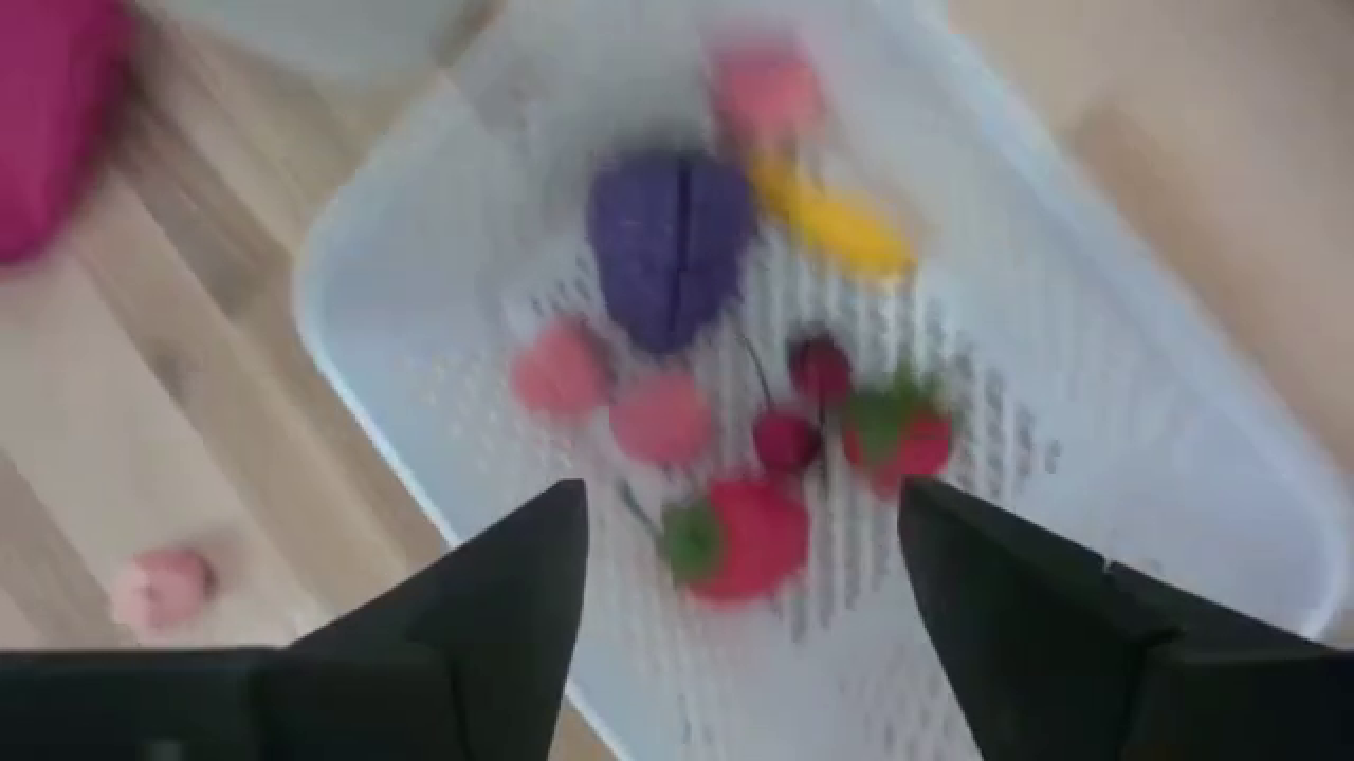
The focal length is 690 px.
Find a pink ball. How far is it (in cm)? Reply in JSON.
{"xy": [661, 411], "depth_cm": 21.7}
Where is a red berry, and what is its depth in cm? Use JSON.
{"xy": [788, 440], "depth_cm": 21.2}
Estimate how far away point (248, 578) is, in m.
0.281
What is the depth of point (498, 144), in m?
0.169
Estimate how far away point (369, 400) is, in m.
0.163
